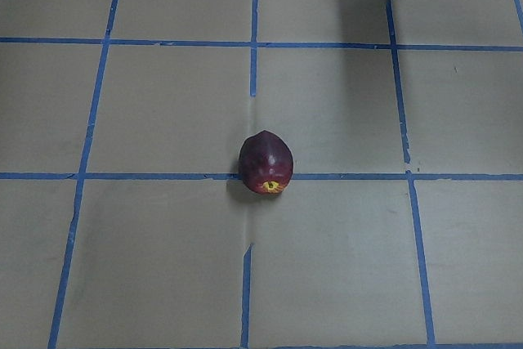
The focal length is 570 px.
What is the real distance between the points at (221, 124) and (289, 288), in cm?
27.1
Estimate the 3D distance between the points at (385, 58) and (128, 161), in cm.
45.0
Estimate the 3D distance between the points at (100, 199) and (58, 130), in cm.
13.3
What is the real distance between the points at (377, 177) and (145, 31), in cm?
46.4
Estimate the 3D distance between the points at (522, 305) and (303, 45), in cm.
51.7
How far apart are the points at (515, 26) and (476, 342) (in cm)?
54.4
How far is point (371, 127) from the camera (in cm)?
90.5
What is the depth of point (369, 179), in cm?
86.0
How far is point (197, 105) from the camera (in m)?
0.909
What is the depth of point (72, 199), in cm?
82.4
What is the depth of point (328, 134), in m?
0.896
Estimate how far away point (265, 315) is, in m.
0.756
